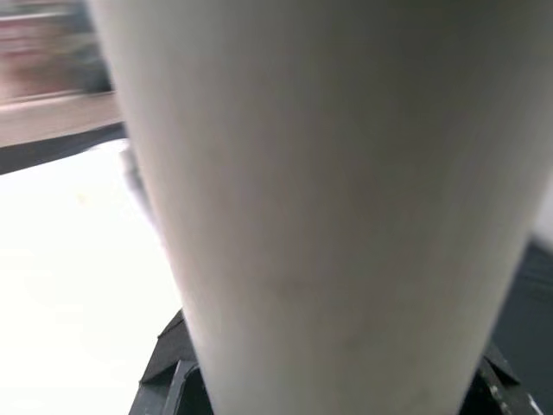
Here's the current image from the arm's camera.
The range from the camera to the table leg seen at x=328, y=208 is 4 centimetres.
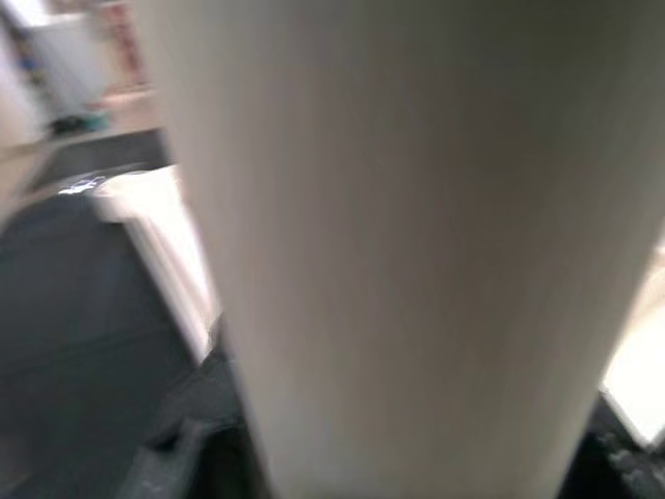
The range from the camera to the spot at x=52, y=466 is 24 centimetres.
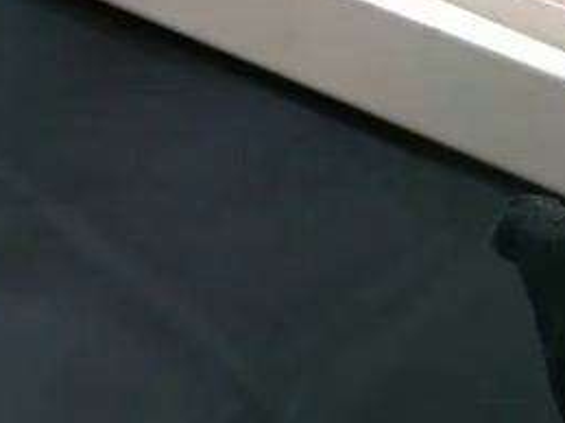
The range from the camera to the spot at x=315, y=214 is 22 centimetres.
